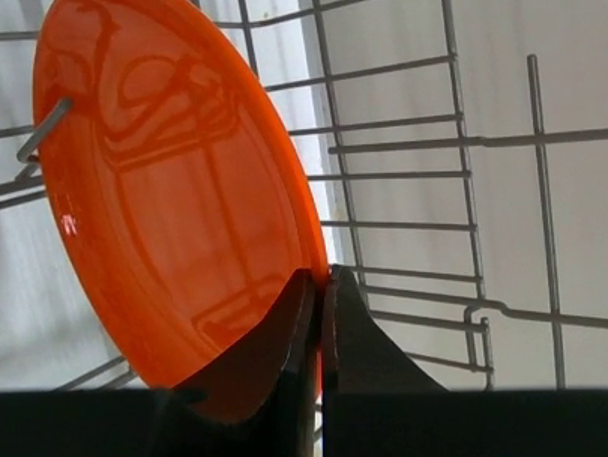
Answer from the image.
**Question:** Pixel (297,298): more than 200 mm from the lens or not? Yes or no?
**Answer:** no

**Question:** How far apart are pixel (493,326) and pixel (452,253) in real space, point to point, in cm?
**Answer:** 6.4 cm

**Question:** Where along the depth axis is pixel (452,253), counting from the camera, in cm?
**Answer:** 43.8 cm

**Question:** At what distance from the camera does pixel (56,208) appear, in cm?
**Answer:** 22.8 cm

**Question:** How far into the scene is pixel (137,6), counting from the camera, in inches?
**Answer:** 6.3 in

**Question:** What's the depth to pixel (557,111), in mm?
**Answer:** 369 mm

